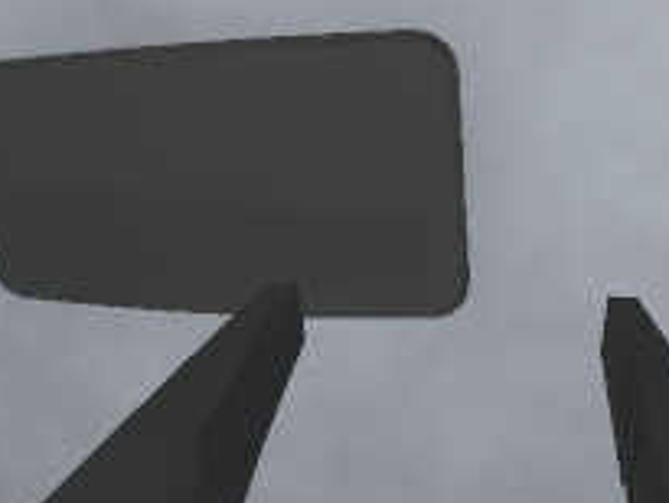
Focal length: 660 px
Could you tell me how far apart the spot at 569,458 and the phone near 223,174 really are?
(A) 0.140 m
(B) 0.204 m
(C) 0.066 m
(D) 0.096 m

A

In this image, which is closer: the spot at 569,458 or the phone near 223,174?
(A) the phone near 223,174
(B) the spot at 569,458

A

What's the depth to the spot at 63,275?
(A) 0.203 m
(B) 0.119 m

A

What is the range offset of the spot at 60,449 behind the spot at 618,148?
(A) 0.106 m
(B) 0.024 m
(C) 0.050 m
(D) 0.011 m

A

